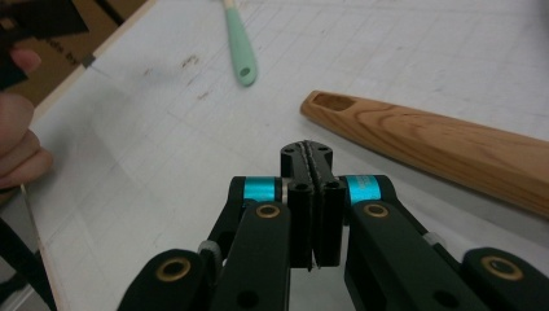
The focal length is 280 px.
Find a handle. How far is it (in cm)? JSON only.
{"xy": [427, 147], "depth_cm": 10.1}
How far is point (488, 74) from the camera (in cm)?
12.0
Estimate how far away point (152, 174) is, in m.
0.179
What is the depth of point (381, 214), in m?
0.066
